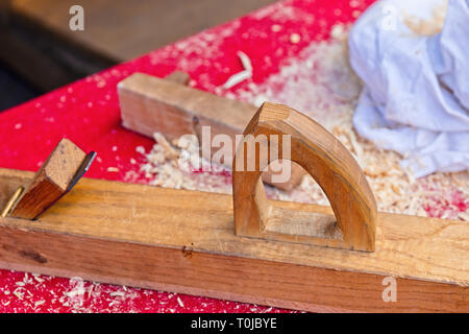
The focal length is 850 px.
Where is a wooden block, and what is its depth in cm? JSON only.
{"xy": [187, 115], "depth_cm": 82.2}
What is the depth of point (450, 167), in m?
0.816
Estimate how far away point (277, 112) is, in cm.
62.5
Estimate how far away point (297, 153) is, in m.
0.630
